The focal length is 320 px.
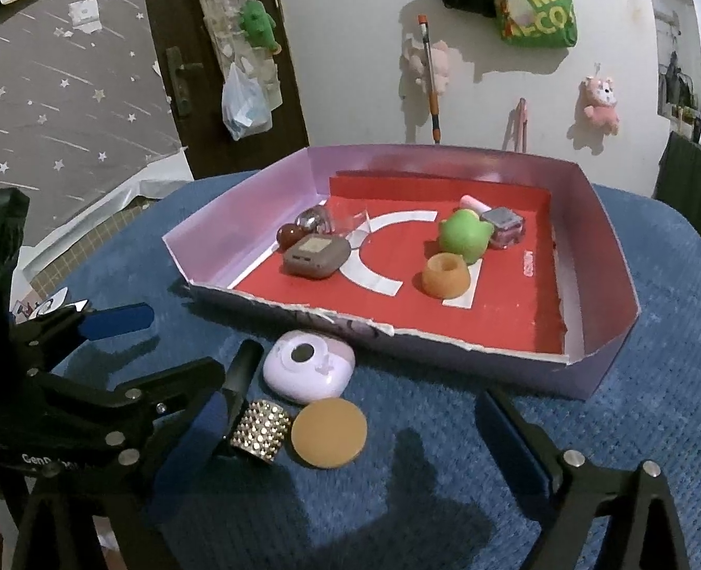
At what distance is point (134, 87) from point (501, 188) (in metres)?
0.924

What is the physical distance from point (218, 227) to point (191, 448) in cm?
24.4

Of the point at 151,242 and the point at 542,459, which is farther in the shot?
the point at 151,242

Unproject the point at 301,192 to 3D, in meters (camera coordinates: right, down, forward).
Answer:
(-0.061, -0.116, 0.383)

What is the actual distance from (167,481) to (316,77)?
166.8 centimetres

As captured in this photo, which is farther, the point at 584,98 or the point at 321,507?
the point at 584,98

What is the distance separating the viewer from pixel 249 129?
103.5 cm

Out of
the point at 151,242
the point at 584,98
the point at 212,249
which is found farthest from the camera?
the point at 584,98

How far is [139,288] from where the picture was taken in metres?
0.311

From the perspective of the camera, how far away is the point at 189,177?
34.17 inches

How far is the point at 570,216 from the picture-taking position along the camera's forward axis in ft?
0.832

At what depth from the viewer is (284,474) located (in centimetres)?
13.9

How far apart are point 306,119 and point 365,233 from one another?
147.4 centimetres

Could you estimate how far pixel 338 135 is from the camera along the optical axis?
1511 millimetres

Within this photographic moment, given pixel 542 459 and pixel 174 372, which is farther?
pixel 174 372

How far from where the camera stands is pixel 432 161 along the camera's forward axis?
313 mm

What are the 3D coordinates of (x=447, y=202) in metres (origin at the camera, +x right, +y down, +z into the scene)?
(0.104, -0.089, 0.324)

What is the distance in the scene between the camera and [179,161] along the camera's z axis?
817 mm

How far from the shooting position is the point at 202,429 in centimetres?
8.3

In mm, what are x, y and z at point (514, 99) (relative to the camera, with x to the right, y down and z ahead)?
(697, -800, 1063)

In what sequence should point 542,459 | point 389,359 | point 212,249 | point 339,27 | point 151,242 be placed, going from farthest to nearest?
1. point 339,27
2. point 151,242
3. point 212,249
4. point 389,359
5. point 542,459

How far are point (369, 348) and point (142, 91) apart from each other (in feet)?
3.093

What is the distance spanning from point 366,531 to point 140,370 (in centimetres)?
20.5
